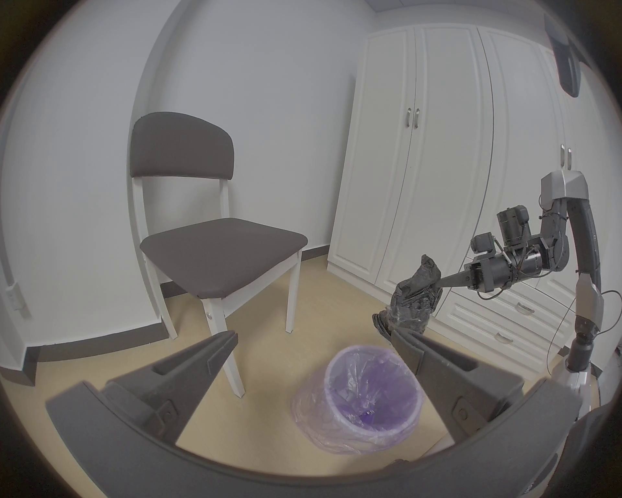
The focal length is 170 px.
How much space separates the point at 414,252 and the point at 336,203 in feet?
2.649

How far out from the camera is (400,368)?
0.344 meters

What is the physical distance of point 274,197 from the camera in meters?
0.980

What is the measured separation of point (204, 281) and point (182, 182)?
0.647m

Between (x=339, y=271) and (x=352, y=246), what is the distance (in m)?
0.224

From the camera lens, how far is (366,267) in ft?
3.310

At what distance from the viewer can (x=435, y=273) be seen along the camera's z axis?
0.248 metres

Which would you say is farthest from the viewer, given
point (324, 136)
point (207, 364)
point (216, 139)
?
point (324, 136)

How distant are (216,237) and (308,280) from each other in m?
0.770

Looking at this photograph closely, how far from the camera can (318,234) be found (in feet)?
4.556

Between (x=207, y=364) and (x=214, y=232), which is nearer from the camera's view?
(x=207, y=364)

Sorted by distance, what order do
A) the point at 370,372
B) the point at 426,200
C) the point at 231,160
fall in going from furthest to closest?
the point at 426,200, the point at 231,160, the point at 370,372

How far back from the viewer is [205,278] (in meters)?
0.247

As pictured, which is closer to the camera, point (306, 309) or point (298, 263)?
point (298, 263)

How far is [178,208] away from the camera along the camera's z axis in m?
0.632

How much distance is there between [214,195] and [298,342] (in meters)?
0.785

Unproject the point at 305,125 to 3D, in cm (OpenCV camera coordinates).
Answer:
(-3.9, -79.0, 91.4)

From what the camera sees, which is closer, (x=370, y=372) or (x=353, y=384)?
(x=353, y=384)

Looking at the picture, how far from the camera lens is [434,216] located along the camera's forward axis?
2.241 ft

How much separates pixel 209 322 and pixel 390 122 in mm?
1125

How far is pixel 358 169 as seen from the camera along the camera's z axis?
3.041ft

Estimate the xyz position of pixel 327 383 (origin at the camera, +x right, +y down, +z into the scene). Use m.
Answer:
(0.032, 0.271, 0.286)

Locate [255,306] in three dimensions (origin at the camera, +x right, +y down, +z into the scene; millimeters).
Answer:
(-282, 283, 799)
